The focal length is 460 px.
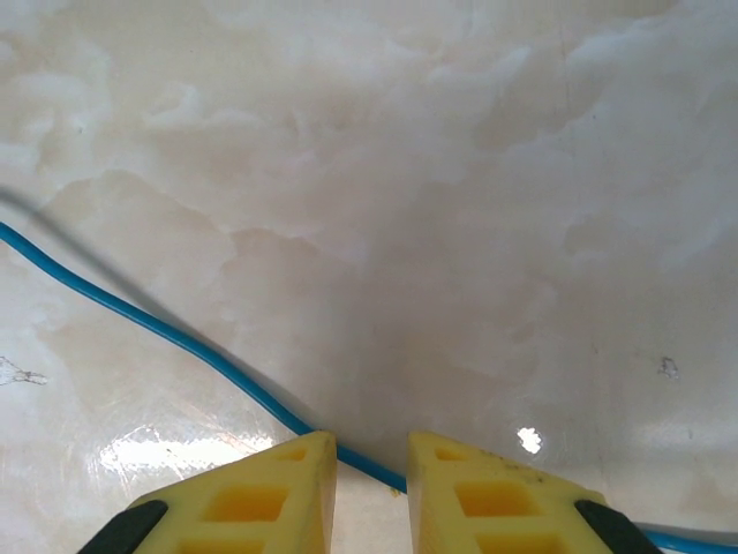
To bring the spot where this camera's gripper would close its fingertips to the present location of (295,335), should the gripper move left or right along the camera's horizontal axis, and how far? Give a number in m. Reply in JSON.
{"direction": "left", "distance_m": 0.017}

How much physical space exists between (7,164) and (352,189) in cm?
7.6

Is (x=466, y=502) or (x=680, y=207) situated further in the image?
(x=680, y=207)

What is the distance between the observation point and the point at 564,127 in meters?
0.094

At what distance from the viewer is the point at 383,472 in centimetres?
10.6

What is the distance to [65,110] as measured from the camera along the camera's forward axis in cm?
9.6

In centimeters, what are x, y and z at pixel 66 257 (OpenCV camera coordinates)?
(-6.8, -0.5, 10.1)

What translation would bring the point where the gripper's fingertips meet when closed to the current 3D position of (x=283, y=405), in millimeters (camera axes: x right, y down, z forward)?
(-20, -7, 11)

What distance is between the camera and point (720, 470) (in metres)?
0.103

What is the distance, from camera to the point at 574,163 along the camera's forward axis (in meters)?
0.095

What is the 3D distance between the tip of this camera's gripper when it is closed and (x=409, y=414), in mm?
14

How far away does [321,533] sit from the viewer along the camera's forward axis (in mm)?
75

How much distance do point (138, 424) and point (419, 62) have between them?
10.3cm

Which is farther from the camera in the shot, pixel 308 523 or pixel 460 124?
pixel 460 124

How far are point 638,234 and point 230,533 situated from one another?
95mm

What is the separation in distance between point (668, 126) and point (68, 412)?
0.486ft

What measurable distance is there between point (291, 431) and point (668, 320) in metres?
0.088

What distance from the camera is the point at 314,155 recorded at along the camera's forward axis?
0.096 m

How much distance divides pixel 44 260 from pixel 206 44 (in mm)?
60

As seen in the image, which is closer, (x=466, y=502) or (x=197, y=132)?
(x=466, y=502)

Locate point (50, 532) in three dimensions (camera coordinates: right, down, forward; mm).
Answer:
(-79, 62, 111)

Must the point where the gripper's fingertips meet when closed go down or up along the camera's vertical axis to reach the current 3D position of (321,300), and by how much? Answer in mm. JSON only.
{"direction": "up", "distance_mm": 31}

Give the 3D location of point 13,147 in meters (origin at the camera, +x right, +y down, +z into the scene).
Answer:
(-0.078, -0.029, 0.098)

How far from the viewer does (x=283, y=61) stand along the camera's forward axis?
9.4 cm

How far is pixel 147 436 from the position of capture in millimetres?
107
